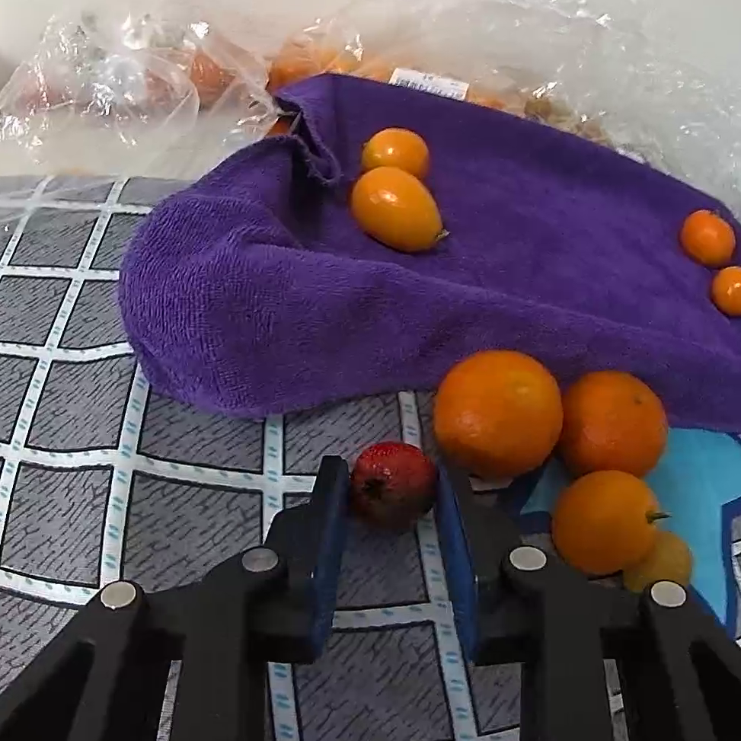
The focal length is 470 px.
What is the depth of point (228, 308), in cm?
11.5
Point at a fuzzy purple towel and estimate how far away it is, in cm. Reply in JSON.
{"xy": [256, 298], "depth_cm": 11.8}
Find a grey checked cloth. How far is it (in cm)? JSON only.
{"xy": [78, 470], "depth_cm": 10.8}
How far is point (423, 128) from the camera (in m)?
0.27
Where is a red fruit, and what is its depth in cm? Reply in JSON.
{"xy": [391, 490], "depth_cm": 11.2}
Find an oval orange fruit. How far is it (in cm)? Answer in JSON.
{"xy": [497, 408], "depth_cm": 12.4}
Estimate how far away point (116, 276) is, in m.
0.16
